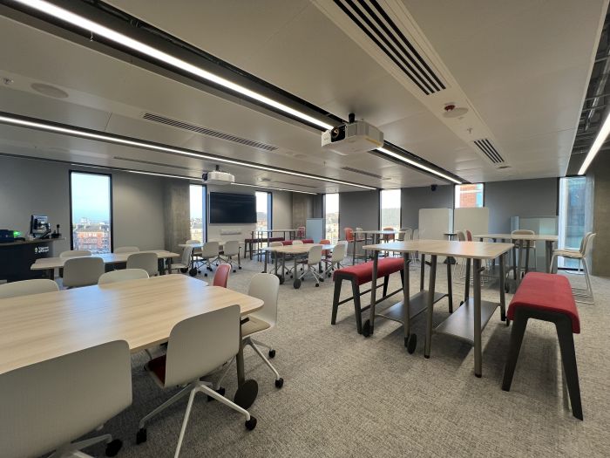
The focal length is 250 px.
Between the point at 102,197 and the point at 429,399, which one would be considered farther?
the point at 102,197

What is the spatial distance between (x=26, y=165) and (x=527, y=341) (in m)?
9.37

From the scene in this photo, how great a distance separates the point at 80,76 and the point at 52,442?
2692mm

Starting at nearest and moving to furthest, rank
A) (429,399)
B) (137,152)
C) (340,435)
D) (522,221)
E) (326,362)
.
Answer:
(340,435)
(429,399)
(326,362)
(137,152)
(522,221)

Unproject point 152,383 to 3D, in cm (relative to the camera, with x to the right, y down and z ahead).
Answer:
(-127, 128, 212)

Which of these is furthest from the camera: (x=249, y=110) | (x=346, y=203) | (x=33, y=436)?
(x=346, y=203)

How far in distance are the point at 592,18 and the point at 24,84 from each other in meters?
4.47

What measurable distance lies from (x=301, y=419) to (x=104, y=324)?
1334 millimetres

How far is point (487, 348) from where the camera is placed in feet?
8.48

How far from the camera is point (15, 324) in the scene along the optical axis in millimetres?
1396

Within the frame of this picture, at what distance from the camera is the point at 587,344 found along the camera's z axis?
2.63 m

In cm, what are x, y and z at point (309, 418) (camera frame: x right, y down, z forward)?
(3, 125, 169)

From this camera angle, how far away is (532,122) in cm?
330

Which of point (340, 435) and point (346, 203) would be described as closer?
point (340, 435)

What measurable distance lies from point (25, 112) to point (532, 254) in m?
9.92

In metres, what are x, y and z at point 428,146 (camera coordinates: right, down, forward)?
(2.11, -1.41, 4.34)

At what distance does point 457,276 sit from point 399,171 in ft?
9.46

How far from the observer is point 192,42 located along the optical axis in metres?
1.85

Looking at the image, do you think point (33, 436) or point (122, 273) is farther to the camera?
point (122, 273)

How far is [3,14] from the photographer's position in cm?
154

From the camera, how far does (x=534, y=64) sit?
2113 mm

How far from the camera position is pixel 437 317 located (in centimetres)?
333

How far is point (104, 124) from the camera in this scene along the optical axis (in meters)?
3.37
